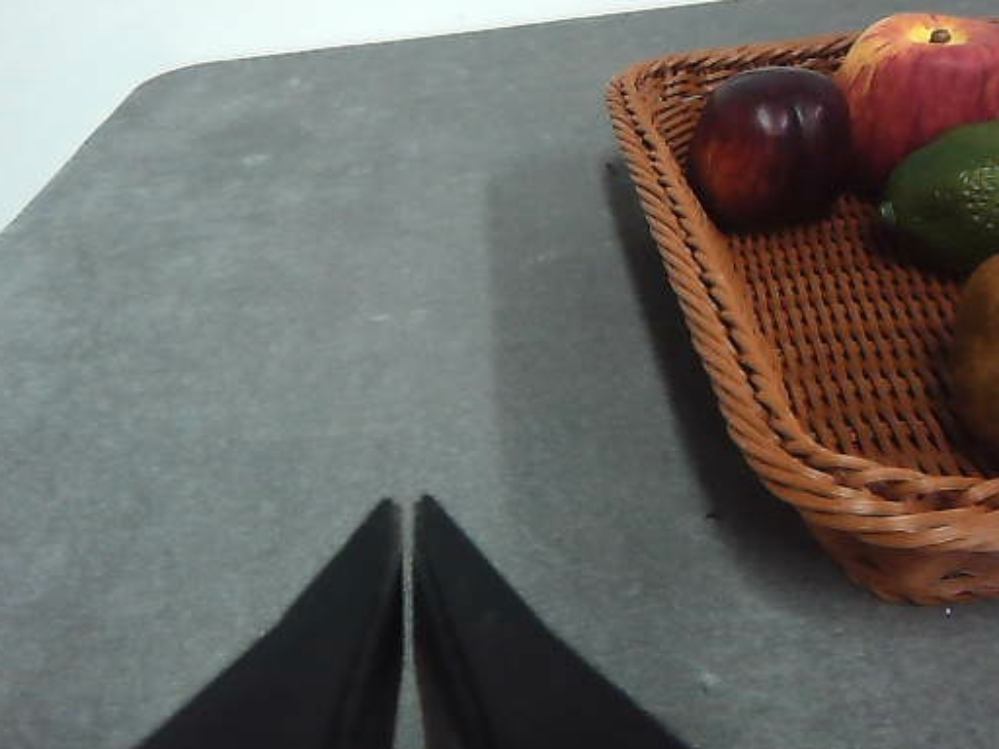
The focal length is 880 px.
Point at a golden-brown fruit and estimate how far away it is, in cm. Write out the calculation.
Position in the image: (990, 357)
Endpoints: (980, 264), (980, 447)
Apparent size = 447 − 264 = 183 px
Actual size ≈ 5.3 cm
Distance = focal length × actual size ÷ apparent size = 880 × 5.3 ÷ 183 = 25.5 cm
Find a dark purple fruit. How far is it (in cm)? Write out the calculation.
Position in the image: (769, 143)
Endpoints: (756, 68), (778, 223)
Apparent size = √((778 − 756)² + (223 − 68)²) = 157 px
Actual size ≈ 6.3 cm
Distance = focal length × actual size ÷ apparent size = 880 × 6.3 ÷ 157 = 35.3 cm
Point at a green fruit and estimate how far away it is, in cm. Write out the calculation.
Position in the image: (964, 194)
Endpoints: (949, 131), (949, 272)
Apparent size = 272 − 131 = 141 px
Actual size ≈ 5.0 cm
Distance = focal length × actual size ÷ apparent size = 880 × 5.0 ÷ 141 = 31.2 cm
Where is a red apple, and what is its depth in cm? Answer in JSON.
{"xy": [935, 84], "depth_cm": 33.5}
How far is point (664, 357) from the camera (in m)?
0.329
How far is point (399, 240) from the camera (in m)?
0.433
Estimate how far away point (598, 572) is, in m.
0.253
